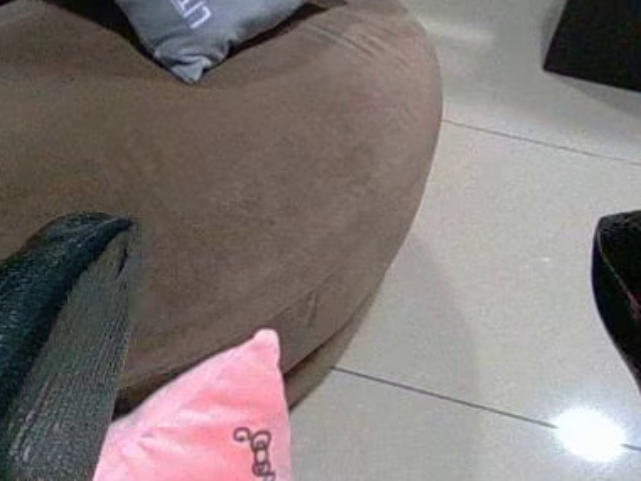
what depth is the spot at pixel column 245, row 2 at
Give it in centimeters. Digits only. 64.7
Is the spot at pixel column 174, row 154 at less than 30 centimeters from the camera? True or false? False.
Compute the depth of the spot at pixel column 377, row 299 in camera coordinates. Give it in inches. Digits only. 38.9
